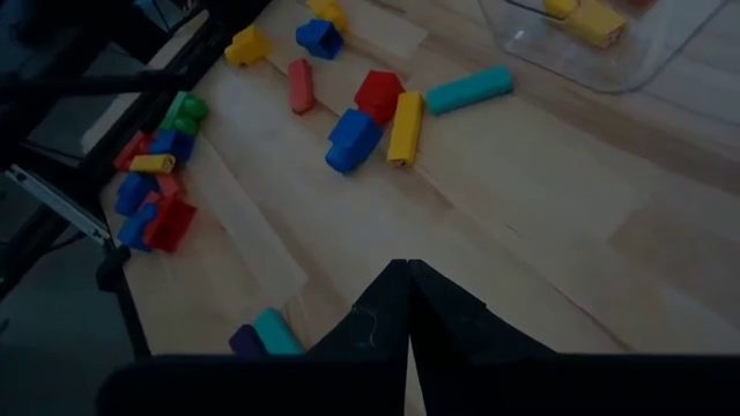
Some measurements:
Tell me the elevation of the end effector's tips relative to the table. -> 19.2 centimeters
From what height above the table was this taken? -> 29.4 centimeters
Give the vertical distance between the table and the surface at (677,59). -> 0.0 centimeters
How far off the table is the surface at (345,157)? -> 2.3 centimeters
